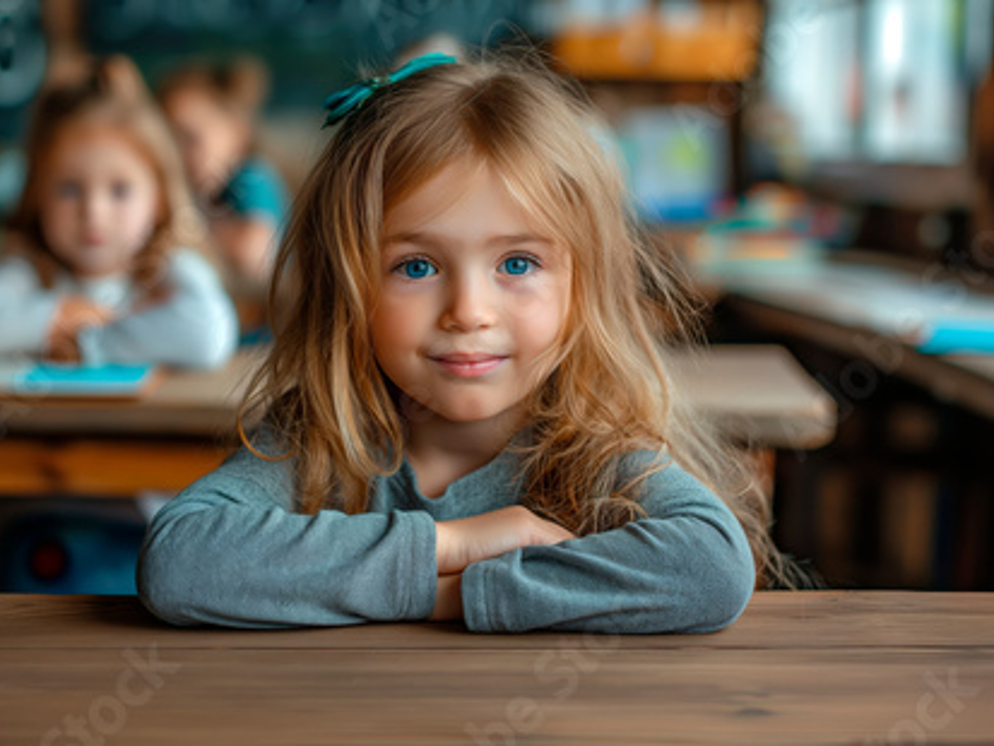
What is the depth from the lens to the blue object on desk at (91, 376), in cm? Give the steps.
Edge pixels: (16, 378), (147, 380)
Actual span parallel to the image plane ~ 19.1 cm
Span in pixels = sqrt((147 - 16)**2 + (380 - 378)**2) = 131 px
Focal length ~ 1190 px
Depth = focal length * actual span / span in pixels = 1190 * 19.1 / 131 = 173.5 cm
